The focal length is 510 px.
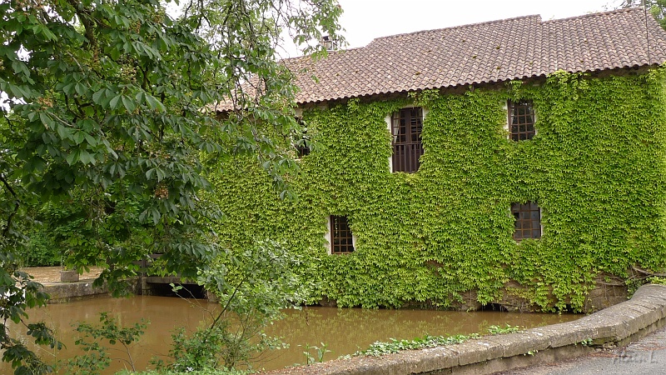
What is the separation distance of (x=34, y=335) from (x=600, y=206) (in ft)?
35.0

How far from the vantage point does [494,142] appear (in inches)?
471

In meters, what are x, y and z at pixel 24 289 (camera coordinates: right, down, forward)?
(-3.18, 1.05, 5.26)

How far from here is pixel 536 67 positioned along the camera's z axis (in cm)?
1174

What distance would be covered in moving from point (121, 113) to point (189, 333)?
686 cm

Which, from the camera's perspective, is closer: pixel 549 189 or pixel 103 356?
pixel 103 356

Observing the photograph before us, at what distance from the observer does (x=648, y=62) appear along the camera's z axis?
34.6 feet

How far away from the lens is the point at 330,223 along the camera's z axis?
1373 cm

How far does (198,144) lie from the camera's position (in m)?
4.57

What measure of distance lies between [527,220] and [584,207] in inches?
50.5

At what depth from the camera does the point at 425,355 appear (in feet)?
15.1

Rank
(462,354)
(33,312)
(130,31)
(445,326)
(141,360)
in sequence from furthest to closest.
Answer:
(33,312) > (445,326) > (141,360) > (462,354) > (130,31)

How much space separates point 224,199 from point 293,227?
7.71 ft

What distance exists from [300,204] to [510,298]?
226 inches

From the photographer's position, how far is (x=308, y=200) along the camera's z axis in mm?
13688

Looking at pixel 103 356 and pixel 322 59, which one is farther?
pixel 322 59

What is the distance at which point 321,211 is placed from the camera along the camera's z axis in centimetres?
1350

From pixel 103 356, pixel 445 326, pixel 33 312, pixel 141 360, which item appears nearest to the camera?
pixel 103 356

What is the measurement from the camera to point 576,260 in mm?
11195

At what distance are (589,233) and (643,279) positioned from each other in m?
1.35

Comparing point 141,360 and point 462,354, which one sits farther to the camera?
point 141,360

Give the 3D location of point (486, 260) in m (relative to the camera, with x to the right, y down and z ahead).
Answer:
(3.58, 1.70, 11.87)

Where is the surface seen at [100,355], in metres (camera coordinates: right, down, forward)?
(-2.71, 1.96, 5.95)
